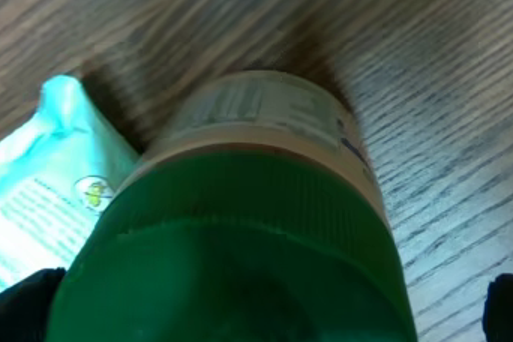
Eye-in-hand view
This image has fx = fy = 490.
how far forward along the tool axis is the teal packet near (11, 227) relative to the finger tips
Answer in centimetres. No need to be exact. Still 4 centimetres.
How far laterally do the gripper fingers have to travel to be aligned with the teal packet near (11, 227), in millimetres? 79 millimetres to the left or so.
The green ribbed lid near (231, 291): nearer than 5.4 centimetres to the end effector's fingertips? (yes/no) Yes
